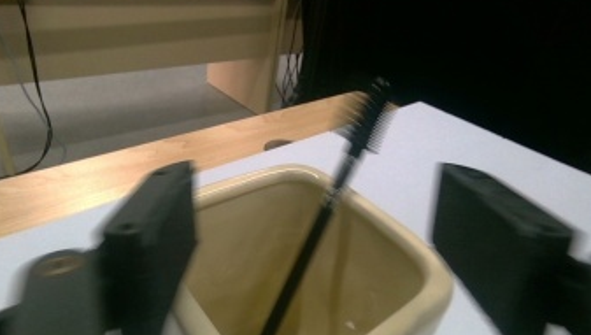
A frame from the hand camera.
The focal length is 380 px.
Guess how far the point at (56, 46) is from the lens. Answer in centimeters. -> I'd say 123.7 centimeters.
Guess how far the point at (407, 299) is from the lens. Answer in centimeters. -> I'd say 13.0 centimeters.
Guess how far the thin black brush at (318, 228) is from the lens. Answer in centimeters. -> I'd say 14.8 centimeters.
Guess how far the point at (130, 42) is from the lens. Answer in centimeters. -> I'd say 138.6 centimeters.
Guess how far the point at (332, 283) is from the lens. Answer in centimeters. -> I'd say 16.6 centimeters.
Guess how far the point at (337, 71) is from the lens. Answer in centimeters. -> I'd say 142.1 centimeters.
